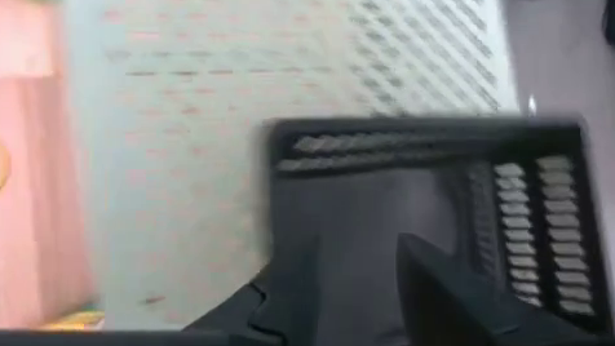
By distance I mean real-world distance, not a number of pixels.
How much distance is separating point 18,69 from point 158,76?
178 mm

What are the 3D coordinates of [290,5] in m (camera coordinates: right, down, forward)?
(-0.008, -0.078, 0.195)

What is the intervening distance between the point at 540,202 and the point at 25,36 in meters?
0.33

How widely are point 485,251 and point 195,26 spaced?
182 millimetres

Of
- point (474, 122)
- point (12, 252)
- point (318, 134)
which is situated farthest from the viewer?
point (12, 252)

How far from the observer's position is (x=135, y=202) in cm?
16.2

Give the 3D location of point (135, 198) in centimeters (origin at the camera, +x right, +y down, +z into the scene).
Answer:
(-6.5, 1.0, 16.2)

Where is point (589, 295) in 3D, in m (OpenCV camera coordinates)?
(0.128, 0.055, 0.181)

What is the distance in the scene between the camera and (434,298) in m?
0.08

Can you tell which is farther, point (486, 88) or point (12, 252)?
point (12, 252)

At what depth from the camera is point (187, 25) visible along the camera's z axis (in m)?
0.18

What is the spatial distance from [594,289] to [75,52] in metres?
0.24

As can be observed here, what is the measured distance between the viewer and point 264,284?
0.243 feet

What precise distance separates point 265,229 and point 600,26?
2.33m

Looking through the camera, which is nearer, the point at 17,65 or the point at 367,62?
the point at 367,62

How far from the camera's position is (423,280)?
0.09m

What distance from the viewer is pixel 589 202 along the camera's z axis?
17.9 centimetres

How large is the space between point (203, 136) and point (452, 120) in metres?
0.10

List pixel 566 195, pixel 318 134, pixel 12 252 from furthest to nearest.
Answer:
pixel 12 252 > pixel 566 195 > pixel 318 134

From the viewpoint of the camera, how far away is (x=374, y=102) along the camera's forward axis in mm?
206

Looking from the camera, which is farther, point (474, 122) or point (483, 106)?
point (483, 106)

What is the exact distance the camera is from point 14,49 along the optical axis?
28.6 centimetres

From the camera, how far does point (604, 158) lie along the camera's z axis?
1830 mm
